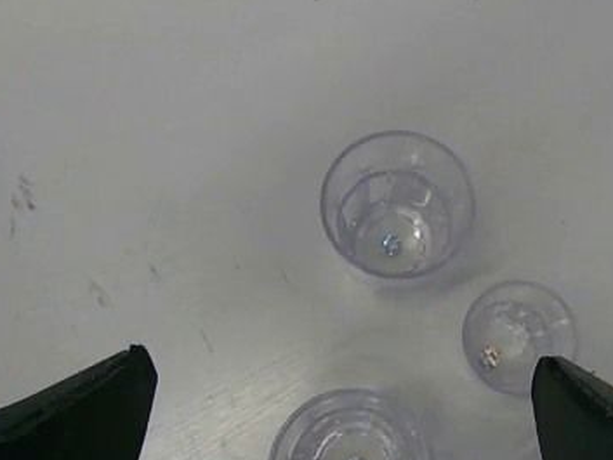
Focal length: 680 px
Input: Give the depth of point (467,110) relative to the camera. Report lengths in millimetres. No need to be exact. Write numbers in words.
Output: four hundred seventy-one millimetres
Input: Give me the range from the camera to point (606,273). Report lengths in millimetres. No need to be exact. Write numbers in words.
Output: four hundred thirty-one millimetres
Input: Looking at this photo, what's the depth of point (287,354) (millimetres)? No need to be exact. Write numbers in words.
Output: four hundred thirty-three millimetres
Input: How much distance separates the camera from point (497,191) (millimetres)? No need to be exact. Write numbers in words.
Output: four hundred fifty-three millimetres
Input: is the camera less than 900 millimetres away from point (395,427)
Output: yes
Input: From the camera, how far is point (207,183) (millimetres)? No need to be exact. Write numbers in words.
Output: four hundred seventy millimetres
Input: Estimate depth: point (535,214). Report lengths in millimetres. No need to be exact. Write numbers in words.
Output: four hundred forty-six millimetres
